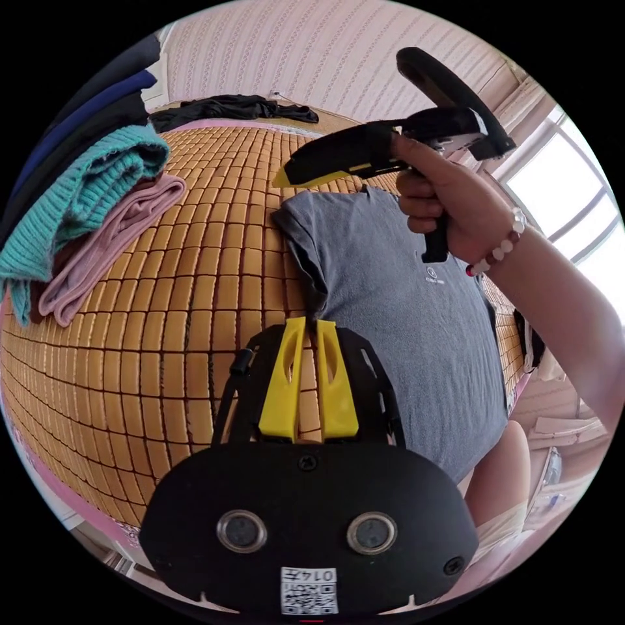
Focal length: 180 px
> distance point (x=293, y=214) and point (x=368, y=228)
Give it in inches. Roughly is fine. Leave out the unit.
5
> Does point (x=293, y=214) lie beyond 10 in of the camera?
no
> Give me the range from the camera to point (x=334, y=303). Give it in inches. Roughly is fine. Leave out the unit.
8
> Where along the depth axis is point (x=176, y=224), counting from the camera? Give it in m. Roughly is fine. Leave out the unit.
0.17
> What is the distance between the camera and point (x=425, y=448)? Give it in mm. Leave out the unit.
171
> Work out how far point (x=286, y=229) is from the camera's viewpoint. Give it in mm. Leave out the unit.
211
